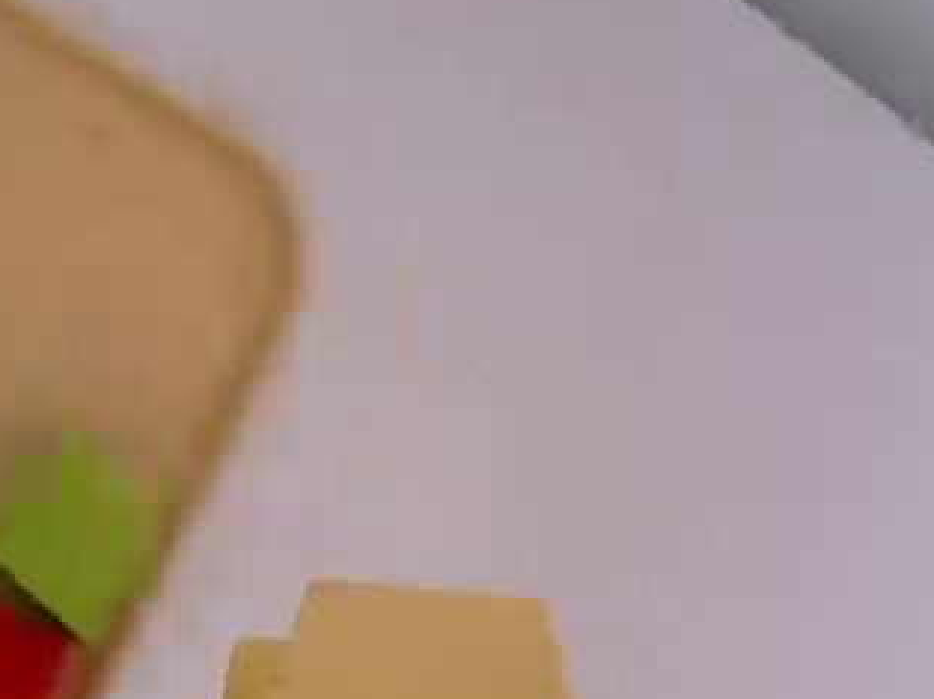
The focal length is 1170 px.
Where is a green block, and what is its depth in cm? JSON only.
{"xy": [72, 530], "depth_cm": 22.7}
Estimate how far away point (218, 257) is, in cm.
27.3
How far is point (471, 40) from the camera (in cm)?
30.4
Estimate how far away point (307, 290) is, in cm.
28.0
